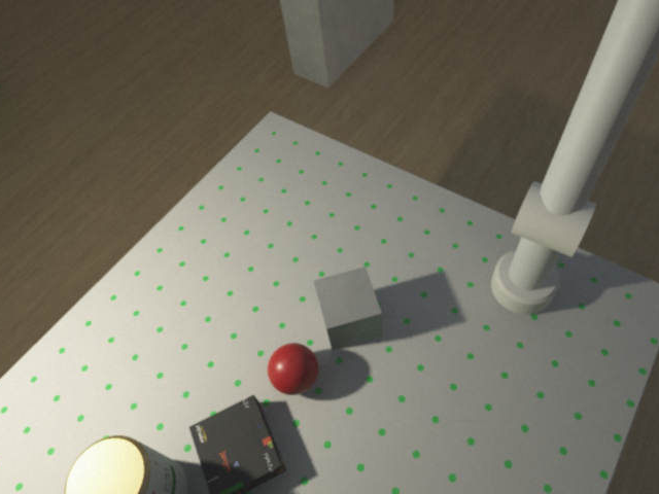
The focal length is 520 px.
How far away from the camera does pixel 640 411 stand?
118.3cm

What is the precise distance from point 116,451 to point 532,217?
1.435 ft

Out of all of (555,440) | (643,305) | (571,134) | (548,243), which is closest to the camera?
(571,134)

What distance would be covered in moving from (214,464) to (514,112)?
158.3 cm

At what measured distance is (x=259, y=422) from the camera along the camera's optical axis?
0.547 m

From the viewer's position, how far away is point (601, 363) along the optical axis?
569 mm

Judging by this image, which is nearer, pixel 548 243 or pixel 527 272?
pixel 548 243

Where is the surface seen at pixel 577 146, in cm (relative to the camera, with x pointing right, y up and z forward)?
(21.5, 8.7, 43.8)

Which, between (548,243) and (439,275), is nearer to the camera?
(548,243)

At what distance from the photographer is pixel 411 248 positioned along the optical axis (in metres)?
0.677

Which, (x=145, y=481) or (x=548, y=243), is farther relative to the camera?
(x=548, y=243)

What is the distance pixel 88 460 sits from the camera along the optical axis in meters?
0.465

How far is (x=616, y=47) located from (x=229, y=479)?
0.519 meters

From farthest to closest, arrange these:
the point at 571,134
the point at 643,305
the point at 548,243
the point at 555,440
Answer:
the point at 643,305
the point at 555,440
the point at 548,243
the point at 571,134

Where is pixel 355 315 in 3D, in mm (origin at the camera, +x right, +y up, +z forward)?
(29, -75, 565)

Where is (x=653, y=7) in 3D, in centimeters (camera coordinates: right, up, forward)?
(23.3, 17.3, 36.0)

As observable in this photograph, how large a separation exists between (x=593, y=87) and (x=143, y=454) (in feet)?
1.623

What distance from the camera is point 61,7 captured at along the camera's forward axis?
2.349 m

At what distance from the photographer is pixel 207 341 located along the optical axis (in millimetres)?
636

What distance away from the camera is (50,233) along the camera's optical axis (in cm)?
165.6

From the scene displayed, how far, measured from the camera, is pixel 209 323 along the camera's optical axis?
648 millimetres

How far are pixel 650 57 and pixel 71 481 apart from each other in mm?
587

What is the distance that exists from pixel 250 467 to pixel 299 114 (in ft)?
4.874
